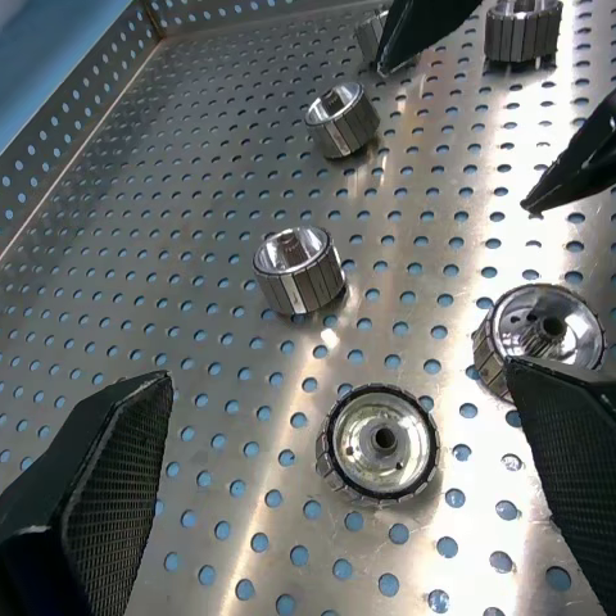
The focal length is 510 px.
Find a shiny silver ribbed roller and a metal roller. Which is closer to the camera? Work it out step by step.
Shiny silver ribbed roller: at (297, 266), depth ≈ 21.8 cm
Metal roller: at (522, 28), depth ≈ 26.6 cm
Comparison: 21.8 < 26.6
Closer: shiny silver ribbed roller
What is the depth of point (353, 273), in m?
0.237
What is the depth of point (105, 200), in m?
0.339
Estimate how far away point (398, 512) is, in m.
0.172
